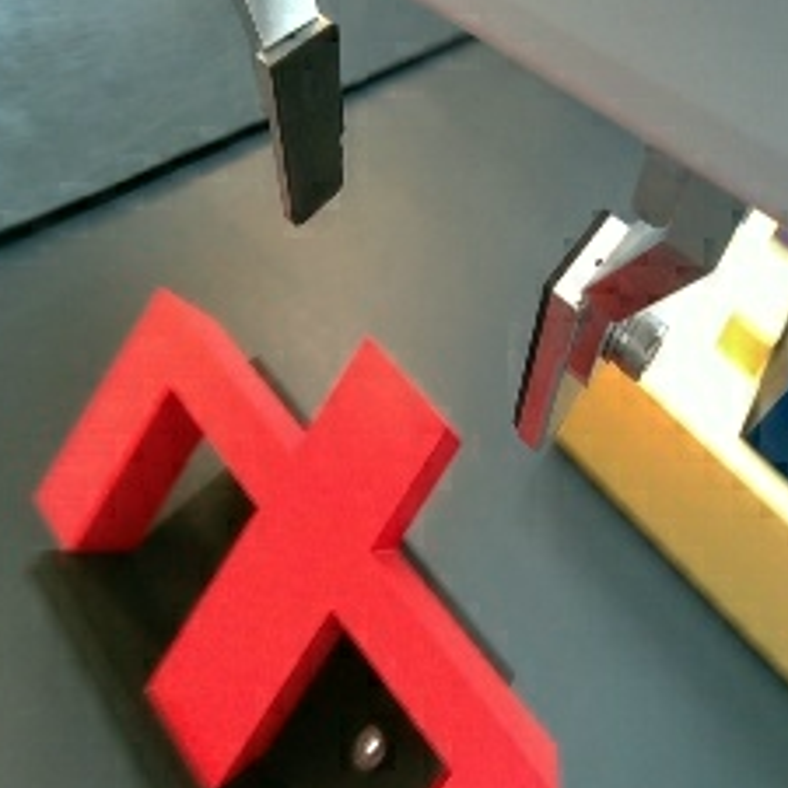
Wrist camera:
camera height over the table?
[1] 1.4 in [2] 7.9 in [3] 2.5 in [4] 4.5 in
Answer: 2
